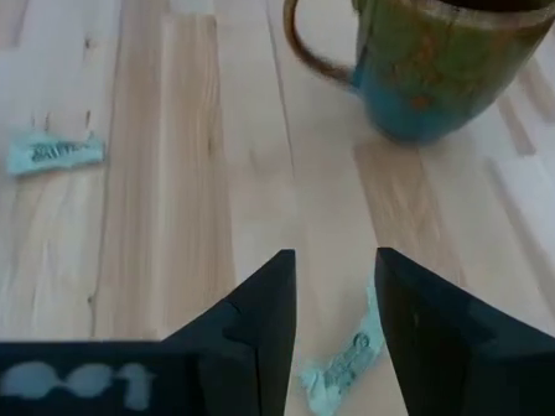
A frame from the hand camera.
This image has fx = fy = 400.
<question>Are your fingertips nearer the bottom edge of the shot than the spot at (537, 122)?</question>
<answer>Yes.</answer>
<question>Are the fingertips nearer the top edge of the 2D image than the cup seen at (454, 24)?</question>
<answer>No.</answer>
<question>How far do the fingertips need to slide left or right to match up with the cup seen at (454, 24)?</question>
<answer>5.7 centimeters to the right.</answer>
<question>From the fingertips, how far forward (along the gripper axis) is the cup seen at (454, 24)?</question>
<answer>Approx. 10.1 centimeters.</answer>
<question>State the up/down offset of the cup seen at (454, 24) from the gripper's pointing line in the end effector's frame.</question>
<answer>6.8 centimeters up.</answer>
